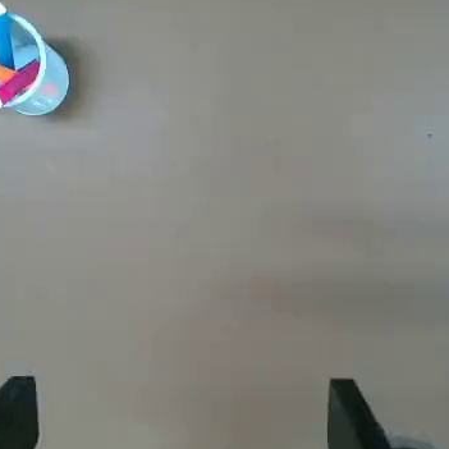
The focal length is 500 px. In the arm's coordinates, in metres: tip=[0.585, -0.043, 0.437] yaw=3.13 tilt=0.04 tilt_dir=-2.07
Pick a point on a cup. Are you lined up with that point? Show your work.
Cup: at (39, 85)
Where the gripper would land: (203, 234)
Offset right in the image ≈ -0.159 m
Offset up in the image ≈ 0.158 m
Image right, in the arm's axes = (cos(yaw), sin(yaw)) = (cos(3.13), sin(3.13)) = (-1.000, 0.012)
Image up, in the arm's axes = (-sin(yaw), cos(yaw)) = (-0.012, -1.000)
Move = offset right × image right + offset up × image up = -0.159 × (-1.000, 0.012) + 0.158 × (-0.012, -1.000) = (0.157, -0.160) m
Goal = tip + move = (0.585, -0.043) + (0.157, -0.160) = (0.742, -0.203) m
Length of the move = √(0.157² + (-0.160)²) = 0.224 m
Lined up (within 0.02 m)? 0.224 ≥ 0.02, so no
